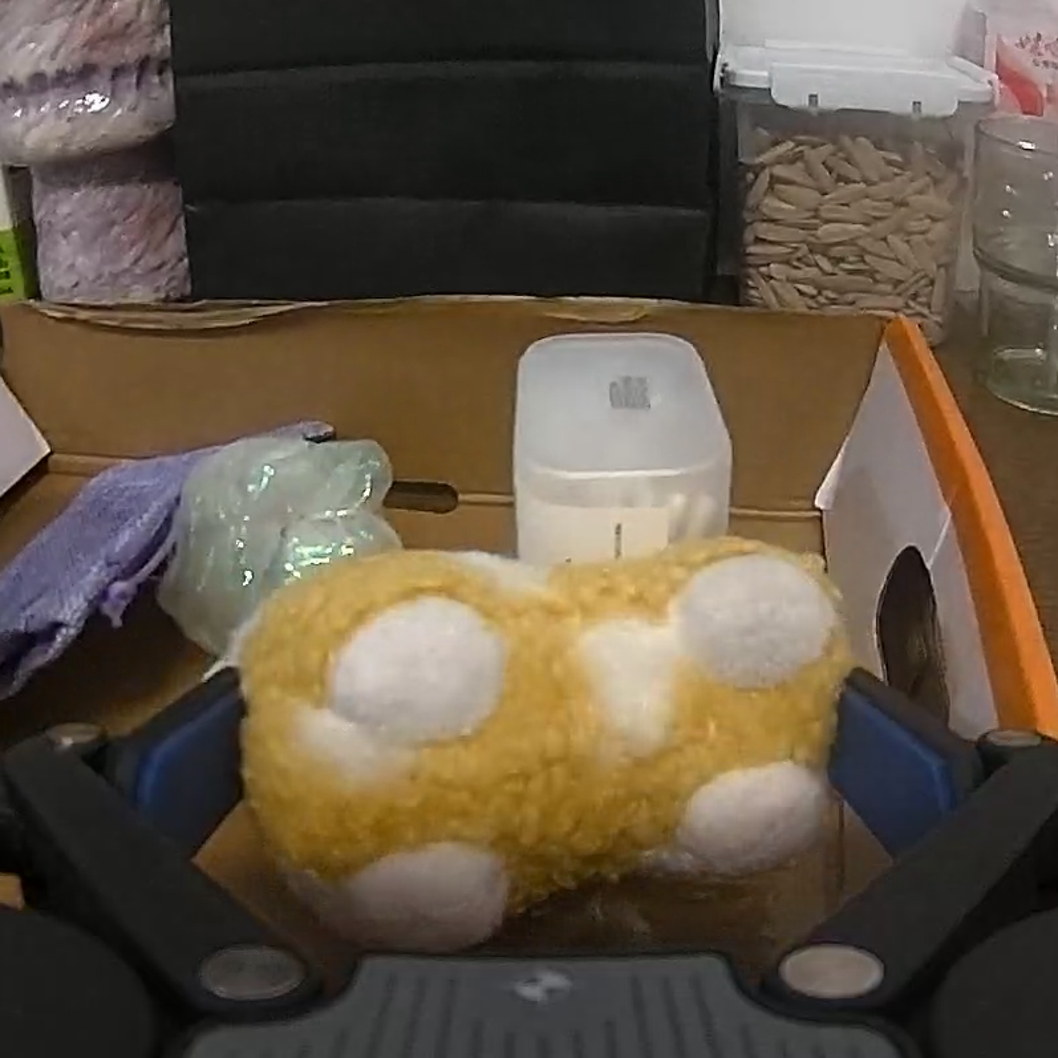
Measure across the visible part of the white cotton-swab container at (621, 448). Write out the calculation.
Actual span ≈ 4.2 cm
Edge pixels: (513, 452), (732, 445)
Span in the image = sqrt((732 - 513)^2 + (452 - 445)^2) = 219 px
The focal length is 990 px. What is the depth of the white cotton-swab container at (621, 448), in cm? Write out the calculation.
Depth = focal length * actual span / span in the image = 990 * 4.2 / 219 = 19.0 cm
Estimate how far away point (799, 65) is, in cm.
37.0
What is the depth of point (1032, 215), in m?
0.376
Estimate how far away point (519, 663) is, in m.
0.121
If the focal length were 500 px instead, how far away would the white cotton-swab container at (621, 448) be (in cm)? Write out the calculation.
Depth = focal length * actual span / span in the image = 500 * 4.2 / 219 = 9.6 cm
